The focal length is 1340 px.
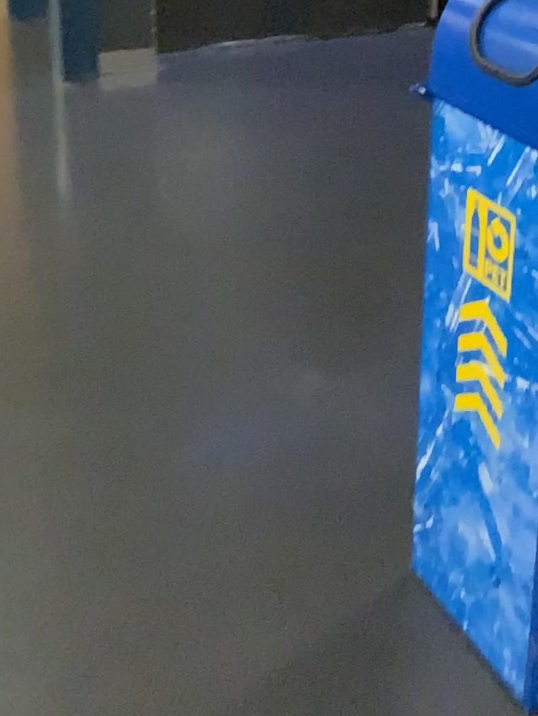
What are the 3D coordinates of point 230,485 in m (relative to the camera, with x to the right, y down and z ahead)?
(-0.07, 0.24, 2.61)

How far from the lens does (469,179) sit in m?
1.85

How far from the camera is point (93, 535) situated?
2.45 m

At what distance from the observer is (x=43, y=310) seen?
3.27 m

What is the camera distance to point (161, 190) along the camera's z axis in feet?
13.0

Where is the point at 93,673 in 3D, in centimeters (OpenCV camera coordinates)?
(-27, 48, 213)

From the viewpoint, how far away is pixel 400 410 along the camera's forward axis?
113 inches

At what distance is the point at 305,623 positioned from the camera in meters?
2.27

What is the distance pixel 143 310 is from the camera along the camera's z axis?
3.27 m

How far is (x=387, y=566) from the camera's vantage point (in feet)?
7.95

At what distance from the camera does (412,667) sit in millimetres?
2179
